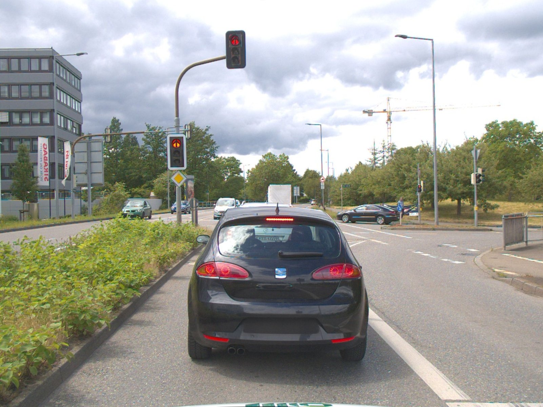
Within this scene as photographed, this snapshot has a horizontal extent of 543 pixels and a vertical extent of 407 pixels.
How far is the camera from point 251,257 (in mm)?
4872

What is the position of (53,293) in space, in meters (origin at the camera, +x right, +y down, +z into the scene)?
(-2.56, 1.01, 6.39)

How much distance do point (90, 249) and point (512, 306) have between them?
7406mm

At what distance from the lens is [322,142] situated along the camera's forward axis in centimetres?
6670

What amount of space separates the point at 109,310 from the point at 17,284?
1.06 m

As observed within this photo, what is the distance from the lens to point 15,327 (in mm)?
4989

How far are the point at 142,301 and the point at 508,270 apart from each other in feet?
27.5

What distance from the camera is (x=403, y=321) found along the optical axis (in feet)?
23.7

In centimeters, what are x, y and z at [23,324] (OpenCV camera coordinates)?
(-226, 105, 496)

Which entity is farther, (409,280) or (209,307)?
(409,280)

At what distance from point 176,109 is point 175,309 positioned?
11.9 m

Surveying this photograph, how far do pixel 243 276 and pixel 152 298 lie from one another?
4.10 meters

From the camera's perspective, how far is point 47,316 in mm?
5559

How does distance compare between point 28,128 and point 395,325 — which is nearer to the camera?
point 395,325

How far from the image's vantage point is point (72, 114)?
7898cm

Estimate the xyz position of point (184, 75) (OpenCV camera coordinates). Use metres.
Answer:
(-2.95, -4.11, 18.42)

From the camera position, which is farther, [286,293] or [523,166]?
[523,166]

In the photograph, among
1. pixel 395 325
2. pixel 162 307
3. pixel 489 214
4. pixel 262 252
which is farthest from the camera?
pixel 489 214

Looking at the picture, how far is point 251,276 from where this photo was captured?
4.79 metres

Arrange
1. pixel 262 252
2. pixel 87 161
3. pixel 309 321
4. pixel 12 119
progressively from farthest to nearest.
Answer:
pixel 12 119, pixel 87 161, pixel 262 252, pixel 309 321

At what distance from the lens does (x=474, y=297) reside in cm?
909

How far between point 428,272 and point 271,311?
27.2 feet

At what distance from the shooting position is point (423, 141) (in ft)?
184
